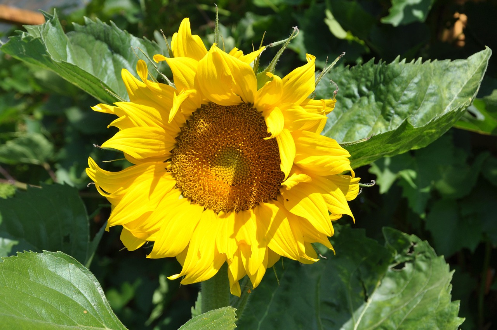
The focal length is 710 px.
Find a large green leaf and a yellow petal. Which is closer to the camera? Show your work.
Large green leaf: pixel (399, 103), depth ≈ 58.9 cm
Yellow petal: pixel (120, 178), depth ≈ 53.6 cm
Compare the depths: 53.6 < 58.9
Answer: yellow petal
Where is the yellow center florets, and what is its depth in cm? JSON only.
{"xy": [226, 159], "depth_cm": 56.1}
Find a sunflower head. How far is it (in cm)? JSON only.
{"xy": [223, 163], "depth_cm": 56.1}
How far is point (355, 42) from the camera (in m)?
0.753
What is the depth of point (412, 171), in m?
0.703
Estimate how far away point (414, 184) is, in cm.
69.6
